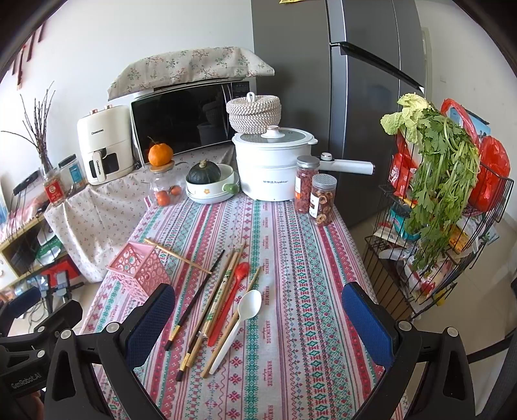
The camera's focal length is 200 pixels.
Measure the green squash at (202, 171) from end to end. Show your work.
Real span ≈ 10.0 cm
Opposite edges: (187, 174), (220, 169)
Apparent span = √((220 − 187)² + (174 − 169)²) = 33 px
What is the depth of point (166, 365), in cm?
23.2
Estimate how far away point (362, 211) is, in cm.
89.6
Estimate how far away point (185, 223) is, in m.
0.522
